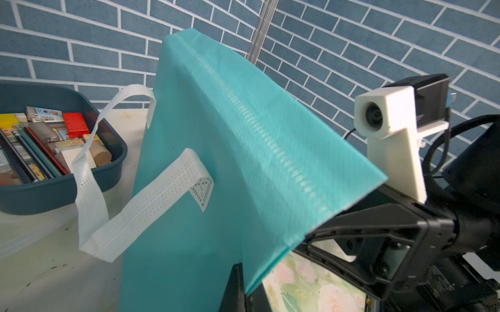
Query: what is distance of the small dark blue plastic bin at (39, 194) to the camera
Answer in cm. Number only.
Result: 21.6
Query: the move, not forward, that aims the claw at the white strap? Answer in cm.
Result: left 7.4, up 0.4
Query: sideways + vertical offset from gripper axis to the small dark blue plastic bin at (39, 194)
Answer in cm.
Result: left 25.4, down 3.6
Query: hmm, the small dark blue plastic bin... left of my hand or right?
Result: left
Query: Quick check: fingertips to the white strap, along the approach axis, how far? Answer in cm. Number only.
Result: 3.6
